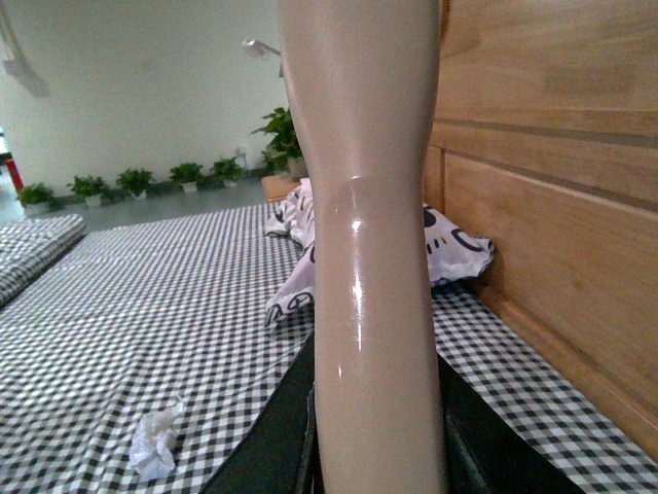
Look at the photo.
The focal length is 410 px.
which is nearer, the spot at (174,368) or the spot at (415,241)
the spot at (415,241)
which is nearer, the spot at (321,50) or the spot at (157,453)
the spot at (321,50)
which is nearer, the spot at (365,373) or the spot at (188,403)
the spot at (365,373)
Distance of the spot at (543,401) from the lens? Round it.
approx. 51 cm
How far apart, point to point, are the spot at (174,368) and the spot at (415,241)? Round it.
approx. 66 cm
